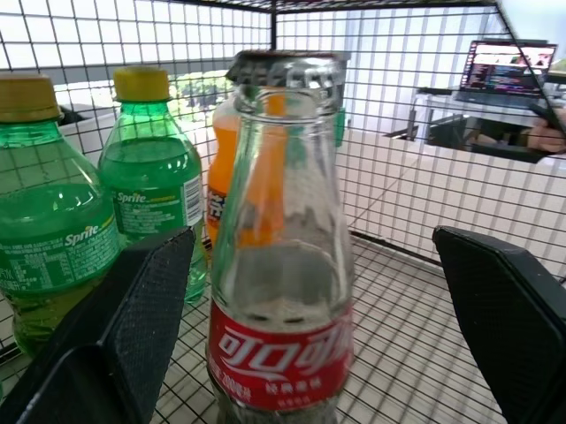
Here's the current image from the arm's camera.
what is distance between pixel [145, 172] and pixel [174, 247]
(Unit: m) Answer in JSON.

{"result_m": 0.133}

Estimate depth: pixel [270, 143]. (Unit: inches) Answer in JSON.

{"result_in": 3.9}

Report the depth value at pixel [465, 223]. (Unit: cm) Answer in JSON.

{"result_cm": 41.0}

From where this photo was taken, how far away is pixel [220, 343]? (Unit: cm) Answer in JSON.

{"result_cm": 11.7}

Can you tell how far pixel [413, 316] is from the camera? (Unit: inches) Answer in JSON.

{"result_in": 10.8}

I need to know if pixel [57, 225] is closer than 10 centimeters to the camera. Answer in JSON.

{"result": false}

